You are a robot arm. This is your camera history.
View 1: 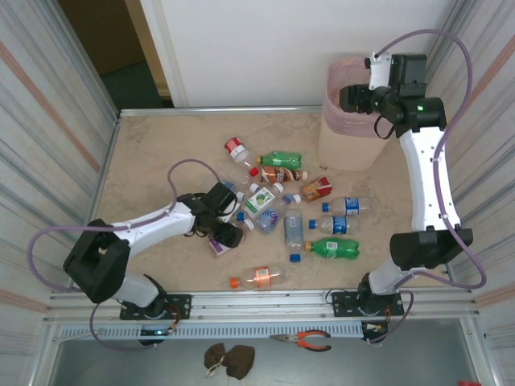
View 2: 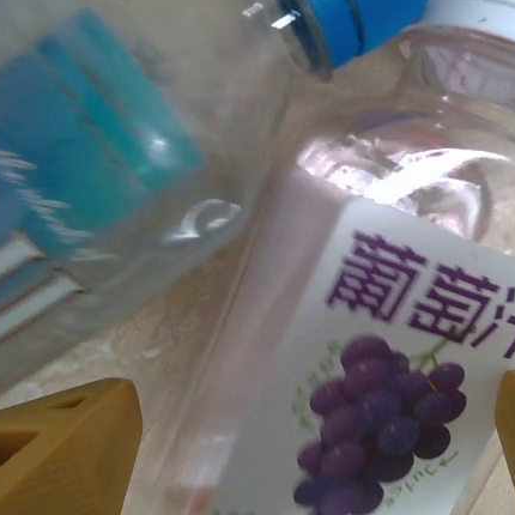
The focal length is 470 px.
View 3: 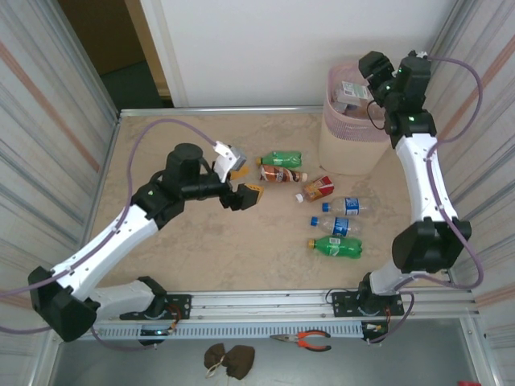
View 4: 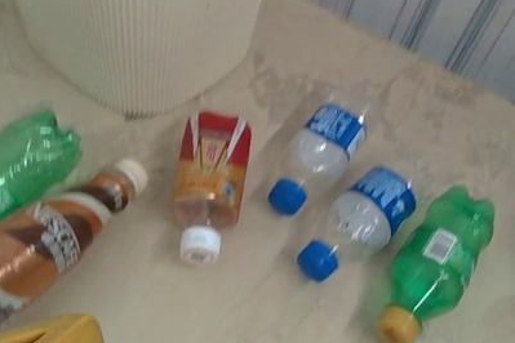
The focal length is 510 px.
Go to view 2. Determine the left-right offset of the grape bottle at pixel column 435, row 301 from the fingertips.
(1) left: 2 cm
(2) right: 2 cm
(2)
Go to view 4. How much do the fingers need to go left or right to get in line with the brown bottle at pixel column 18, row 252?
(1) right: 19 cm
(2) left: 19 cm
(2)
